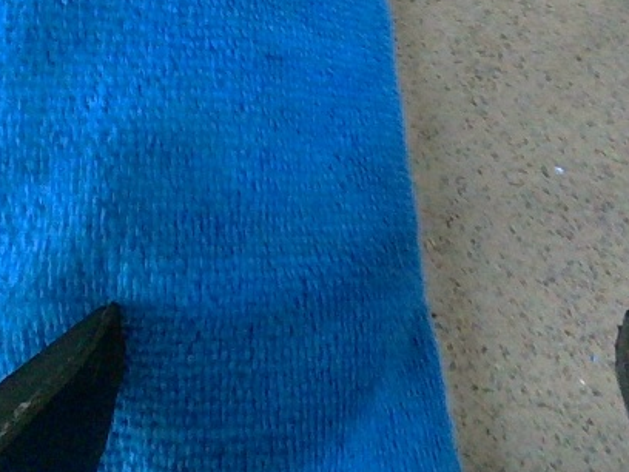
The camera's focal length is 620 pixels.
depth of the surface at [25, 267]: 9.9 cm.
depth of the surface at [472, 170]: 27.5 cm.
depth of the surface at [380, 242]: 12.9 cm.
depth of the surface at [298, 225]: 11.7 cm.
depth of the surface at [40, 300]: 9.9 cm.
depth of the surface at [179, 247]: 10.5 cm.
